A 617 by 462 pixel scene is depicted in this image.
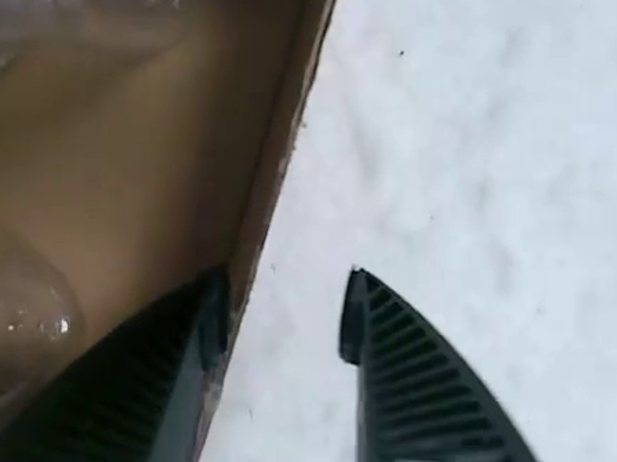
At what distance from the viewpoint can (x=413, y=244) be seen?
6.87 inches

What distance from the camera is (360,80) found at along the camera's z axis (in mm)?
166

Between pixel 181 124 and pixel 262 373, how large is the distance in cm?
7.4

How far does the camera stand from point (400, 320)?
4.73 inches

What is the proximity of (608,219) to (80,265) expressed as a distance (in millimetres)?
145

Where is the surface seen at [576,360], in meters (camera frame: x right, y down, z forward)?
(0.075, 0.037, 0.181)

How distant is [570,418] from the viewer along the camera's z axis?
0.604 ft

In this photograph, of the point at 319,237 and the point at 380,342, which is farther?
the point at 319,237

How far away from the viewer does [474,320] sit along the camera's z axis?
0.18m

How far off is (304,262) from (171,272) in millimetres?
38

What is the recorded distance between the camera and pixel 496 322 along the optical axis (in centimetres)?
17.8

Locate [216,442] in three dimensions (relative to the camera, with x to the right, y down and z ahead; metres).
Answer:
(-0.027, 0.061, 0.180)

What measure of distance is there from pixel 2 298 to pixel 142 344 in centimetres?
7.5

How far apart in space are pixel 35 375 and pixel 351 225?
3.79 inches

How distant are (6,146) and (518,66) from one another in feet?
0.45

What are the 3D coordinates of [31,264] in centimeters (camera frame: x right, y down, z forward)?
(-7.5, 0.9, 16.6)

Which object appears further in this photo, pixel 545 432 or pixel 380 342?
pixel 545 432

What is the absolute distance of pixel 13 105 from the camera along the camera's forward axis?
162 mm

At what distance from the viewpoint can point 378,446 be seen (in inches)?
3.52

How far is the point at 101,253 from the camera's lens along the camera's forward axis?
0.17 meters

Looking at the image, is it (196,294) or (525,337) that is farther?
(525,337)
